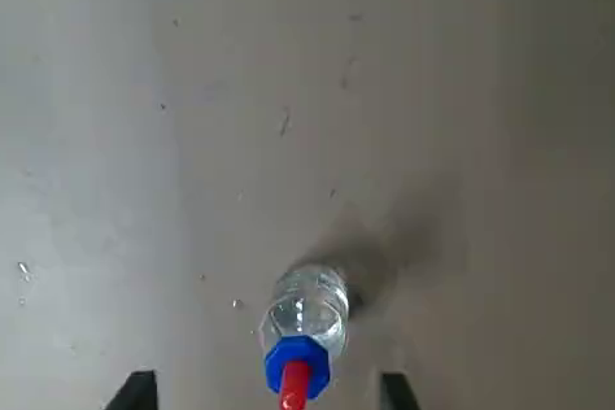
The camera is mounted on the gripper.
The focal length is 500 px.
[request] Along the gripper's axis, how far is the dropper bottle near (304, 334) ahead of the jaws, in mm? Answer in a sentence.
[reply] In the pointing direction, the distance still to close between the jaws and the dropper bottle near (304, 334) is 125 mm.
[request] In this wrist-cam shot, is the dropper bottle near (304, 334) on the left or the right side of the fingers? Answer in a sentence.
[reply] Aligning the TCP with the dropper bottle near (304, 334) requires a shift to the right.
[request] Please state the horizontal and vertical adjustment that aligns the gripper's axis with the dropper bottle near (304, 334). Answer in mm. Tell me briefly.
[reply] Go 11 mm to the right and 29 mm down.
